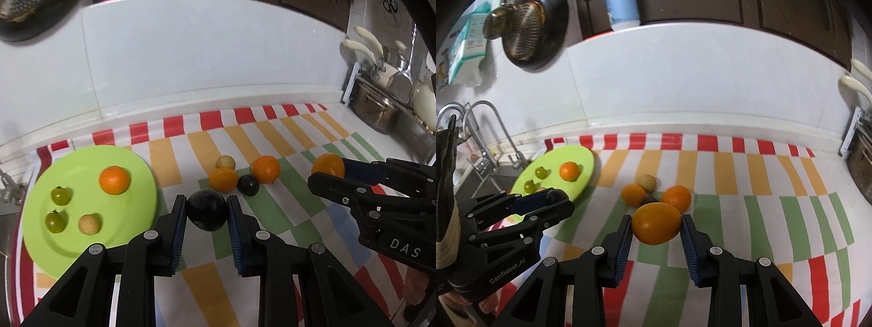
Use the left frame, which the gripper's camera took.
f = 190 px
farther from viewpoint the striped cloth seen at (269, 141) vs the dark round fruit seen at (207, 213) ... striped cloth
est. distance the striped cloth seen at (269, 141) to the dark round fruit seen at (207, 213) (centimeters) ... 25.7
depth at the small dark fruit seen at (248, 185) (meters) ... 0.227
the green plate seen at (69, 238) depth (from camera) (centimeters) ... 16.7
